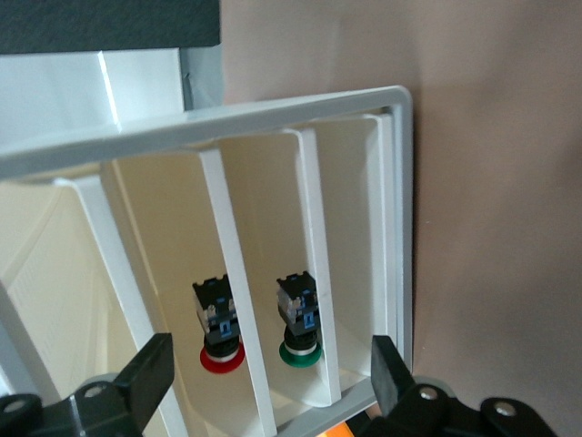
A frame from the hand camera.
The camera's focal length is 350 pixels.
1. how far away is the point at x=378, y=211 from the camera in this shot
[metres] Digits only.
0.297
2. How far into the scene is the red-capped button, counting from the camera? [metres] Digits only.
0.283
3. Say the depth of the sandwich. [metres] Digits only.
can't see any sandwich
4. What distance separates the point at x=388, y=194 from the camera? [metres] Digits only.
0.283
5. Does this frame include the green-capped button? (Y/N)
Y
